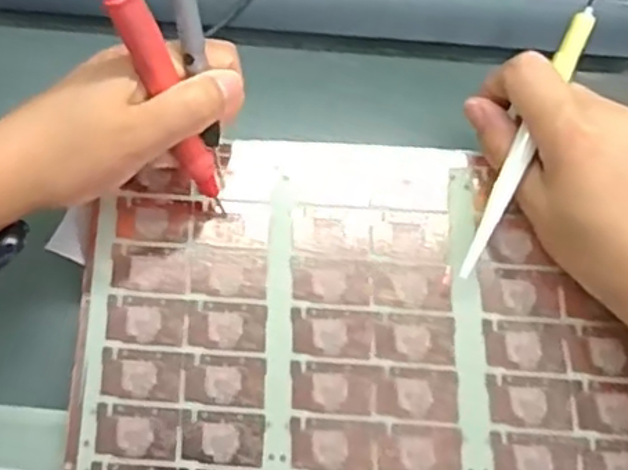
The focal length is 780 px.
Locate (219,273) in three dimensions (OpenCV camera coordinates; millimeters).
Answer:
(-45, 17, 366)

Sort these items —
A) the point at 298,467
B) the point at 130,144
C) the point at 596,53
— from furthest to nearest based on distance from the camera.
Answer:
the point at 596,53, the point at 298,467, the point at 130,144

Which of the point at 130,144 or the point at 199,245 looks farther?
the point at 199,245

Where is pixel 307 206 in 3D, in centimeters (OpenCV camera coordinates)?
(-0.4, -1.4, 37.9)

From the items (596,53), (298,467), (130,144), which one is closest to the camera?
(130,144)

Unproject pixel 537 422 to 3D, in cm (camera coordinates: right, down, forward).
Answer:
(9.2, 7.9, 36.9)

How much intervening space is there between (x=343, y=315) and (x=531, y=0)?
0.203 m

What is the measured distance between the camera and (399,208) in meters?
0.387

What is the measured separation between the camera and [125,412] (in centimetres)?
33.9

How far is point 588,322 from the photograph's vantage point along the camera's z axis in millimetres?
385

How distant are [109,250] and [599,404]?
0.738 ft

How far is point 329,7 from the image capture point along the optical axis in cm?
42.7

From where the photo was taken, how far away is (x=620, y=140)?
13.90 inches

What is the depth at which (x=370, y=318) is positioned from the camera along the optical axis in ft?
1.217

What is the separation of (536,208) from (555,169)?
2.2 cm

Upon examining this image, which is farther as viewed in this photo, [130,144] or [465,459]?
[465,459]

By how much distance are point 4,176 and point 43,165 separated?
16mm

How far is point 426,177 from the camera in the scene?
397mm

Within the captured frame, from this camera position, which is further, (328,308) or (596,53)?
(596,53)

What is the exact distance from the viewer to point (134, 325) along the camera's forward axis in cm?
35.0

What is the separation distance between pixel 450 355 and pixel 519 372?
31mm

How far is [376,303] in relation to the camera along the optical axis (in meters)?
0.373

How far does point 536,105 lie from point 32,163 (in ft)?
0.711
